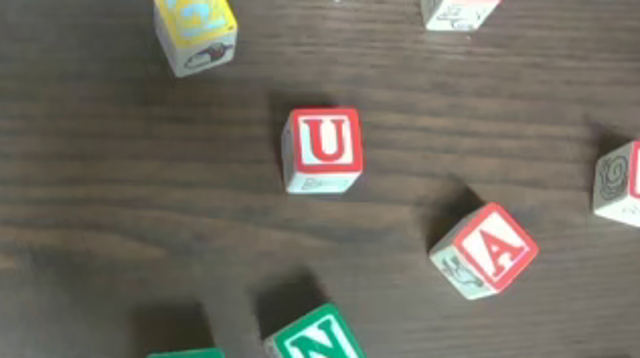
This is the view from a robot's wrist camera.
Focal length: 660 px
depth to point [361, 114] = 331 mm
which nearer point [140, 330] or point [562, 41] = point [140, 330]
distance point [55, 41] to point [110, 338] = 144 mm
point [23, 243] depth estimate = 279 mm
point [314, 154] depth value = 286 mm
